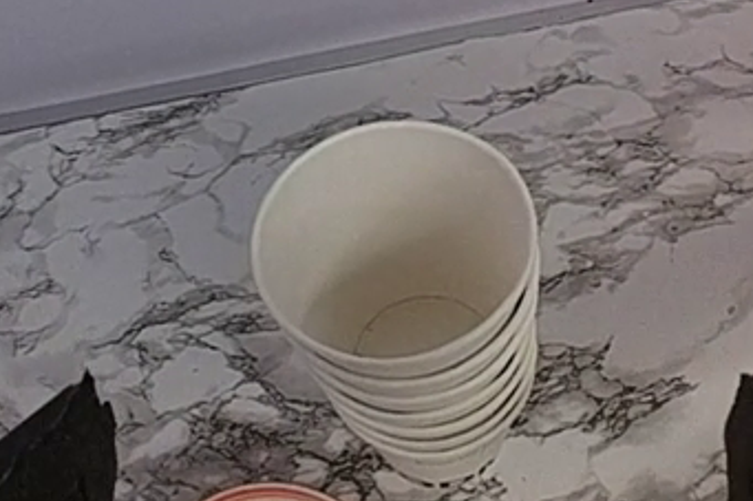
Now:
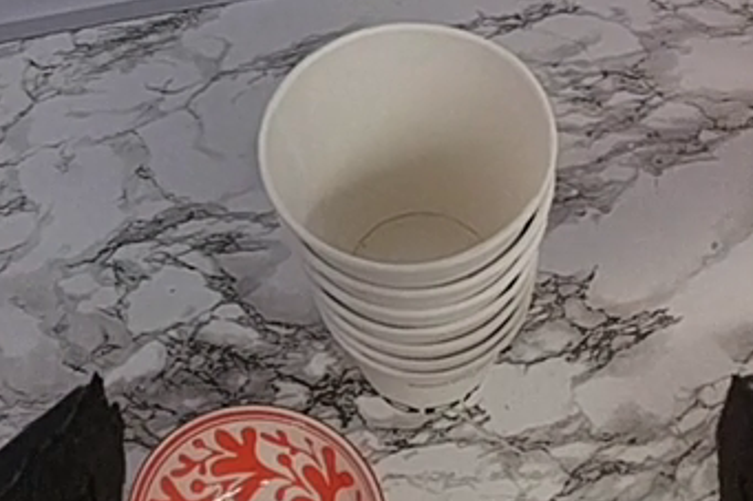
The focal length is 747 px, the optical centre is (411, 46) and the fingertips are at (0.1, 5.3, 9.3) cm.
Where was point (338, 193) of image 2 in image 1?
[334, 287]
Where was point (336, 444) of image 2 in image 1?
out of view
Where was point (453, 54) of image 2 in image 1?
[436, 149]
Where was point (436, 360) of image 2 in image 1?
[442, 440]
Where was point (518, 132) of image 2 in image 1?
[506, 222]
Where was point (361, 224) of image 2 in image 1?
[360, 313]
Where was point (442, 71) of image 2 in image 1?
[427, 166]
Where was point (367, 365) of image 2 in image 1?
[377, 445]
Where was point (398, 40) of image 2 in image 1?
[384, 138]
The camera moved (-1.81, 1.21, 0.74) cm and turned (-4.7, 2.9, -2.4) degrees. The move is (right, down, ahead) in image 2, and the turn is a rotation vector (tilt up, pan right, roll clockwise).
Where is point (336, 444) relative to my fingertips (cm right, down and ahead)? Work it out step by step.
In image 1: out of view, so can't triangulate
Depth ≈ 29.7 cm
Right of the camera ≈ -3.3 cm
Down from the camera ≈ 17.6 cm
Offset = (right, down, depth) − fingertips = (-3.3, 17.6, 29.7) − (0.1, 5.3, 9.3) = (-3.4, 12.3, 20.4) cm
Between the fingers? no
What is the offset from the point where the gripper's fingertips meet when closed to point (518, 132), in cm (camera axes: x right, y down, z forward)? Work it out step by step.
In image 1: (506, 222)
Lens distortion: small
Corrected for the turn = (506, 222) rotated by (4.7, -2.9, 2.4) degrees = (461, 161)
Shift in x = 461 − 518 = -57 px
Pixels from centre = 461 − 411 = 50 px
Depth = (focal length × move right − pixels from centre × move ahead) / shift = (747 × (-1.81) − 50 × 0.74) / (-57) = (-1352.07 − 37) / (-57) = -1389.07 / (-57) = 24.4 cm
Right of the camera = (x − centre x) × depth / focal length = (518 − 411) × 24.4 / 747 = 3.5 cm
Down from the camera = (y − centre y) × depth / focal length = (132 − 46) × 24.4 / 747 = 2.8 cm
Offset = (right, down, depth) − fingertips = (3.5, 2.8, 24.4) − (0.1, 5.3, 9.3) = (3.4, -2.5, 15.1) cm
Between the fingers? no
